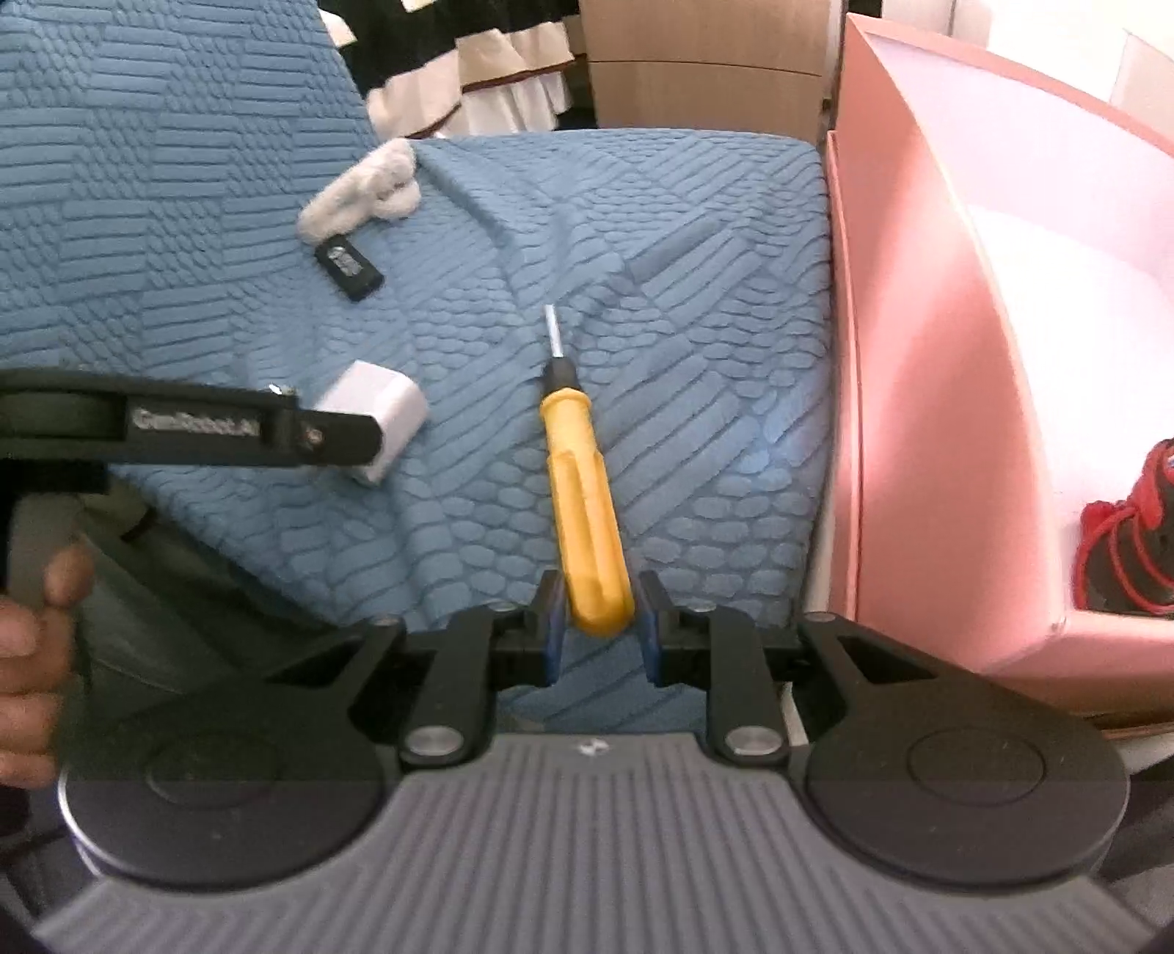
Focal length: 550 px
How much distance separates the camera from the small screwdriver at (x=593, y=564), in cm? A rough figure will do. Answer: Approximately 15 centimeters.
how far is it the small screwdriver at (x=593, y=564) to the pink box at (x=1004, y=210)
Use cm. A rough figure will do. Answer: Approximately 38 centimeters.
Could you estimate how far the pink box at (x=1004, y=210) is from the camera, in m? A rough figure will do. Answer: It's 0.28 meters away.
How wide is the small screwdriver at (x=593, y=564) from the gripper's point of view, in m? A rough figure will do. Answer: Around 0.02 meters across.
